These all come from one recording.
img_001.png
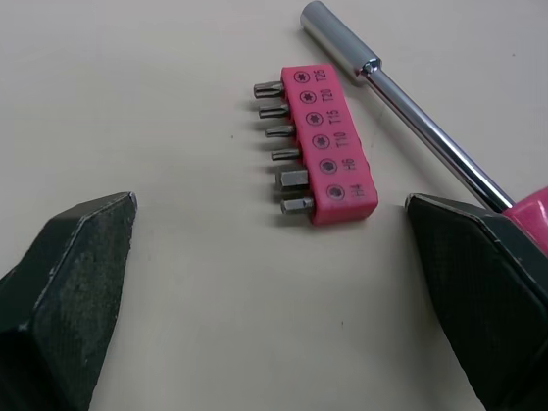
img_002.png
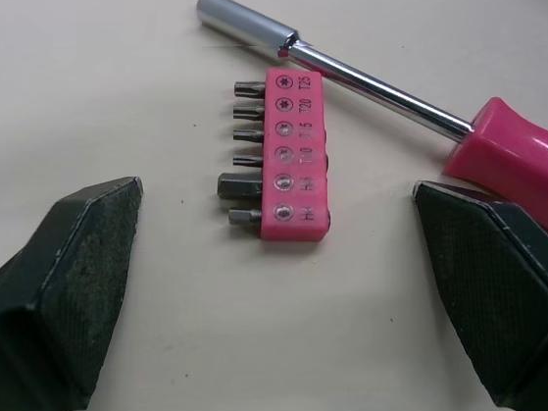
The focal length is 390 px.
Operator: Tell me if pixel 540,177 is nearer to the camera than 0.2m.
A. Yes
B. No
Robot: A
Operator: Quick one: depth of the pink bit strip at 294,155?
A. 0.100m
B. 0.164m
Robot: A
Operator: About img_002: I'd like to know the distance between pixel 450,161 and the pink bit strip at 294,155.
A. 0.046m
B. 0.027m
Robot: A
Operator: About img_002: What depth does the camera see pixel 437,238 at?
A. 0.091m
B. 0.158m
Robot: A
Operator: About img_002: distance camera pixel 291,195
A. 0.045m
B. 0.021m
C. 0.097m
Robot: C
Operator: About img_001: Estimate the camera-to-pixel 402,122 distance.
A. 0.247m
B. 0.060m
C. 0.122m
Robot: C
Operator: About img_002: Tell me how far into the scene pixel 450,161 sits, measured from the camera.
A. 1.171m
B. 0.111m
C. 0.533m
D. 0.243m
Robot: B
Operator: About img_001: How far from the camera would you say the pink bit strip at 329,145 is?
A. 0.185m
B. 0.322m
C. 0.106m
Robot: C
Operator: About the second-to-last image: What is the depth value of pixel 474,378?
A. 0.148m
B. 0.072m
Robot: B
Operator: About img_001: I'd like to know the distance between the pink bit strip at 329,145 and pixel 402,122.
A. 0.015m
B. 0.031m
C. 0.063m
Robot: B
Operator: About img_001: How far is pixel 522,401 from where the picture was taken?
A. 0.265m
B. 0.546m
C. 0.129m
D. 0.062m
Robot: D
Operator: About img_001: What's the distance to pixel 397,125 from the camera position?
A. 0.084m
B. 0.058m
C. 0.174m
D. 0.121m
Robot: D
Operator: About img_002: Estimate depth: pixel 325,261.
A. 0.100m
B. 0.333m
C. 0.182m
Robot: A
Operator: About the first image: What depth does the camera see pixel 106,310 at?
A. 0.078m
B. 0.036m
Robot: A
